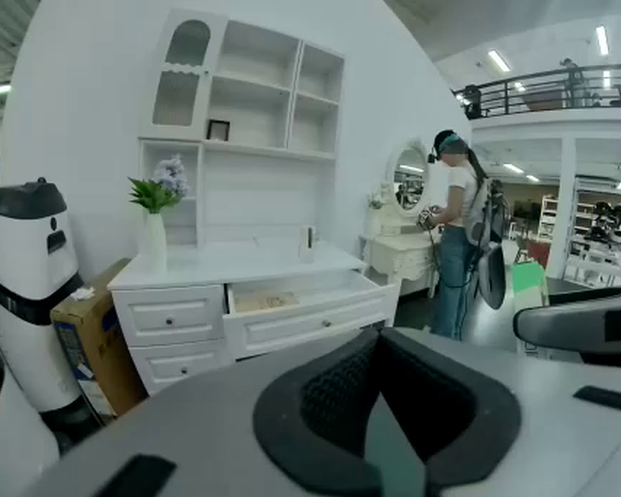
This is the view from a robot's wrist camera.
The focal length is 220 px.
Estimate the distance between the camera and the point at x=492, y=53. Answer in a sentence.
In this image, the depth of the point at x=492, y=53 is roughly 2.56 metres.
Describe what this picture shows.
A white desk with a hutch, an open drawer and a vase of flowers stands against a white wall, while a person wearing a backpack-like device stands by a vanity with a mirror in a large indoor space.
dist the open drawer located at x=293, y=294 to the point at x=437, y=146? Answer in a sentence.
The real-world distance between the open drawer located at x=293, y=294 and the point at x=437, y=146 is approximately 1.34 metres.
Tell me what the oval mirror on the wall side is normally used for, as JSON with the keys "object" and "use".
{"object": "oval mirror", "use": "looking at one's reflection"}
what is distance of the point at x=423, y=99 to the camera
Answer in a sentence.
Measured from the camera, the point at x=423, y=99 is 1.63 metres away.
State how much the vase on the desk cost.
The photo can't show what the vase cost.
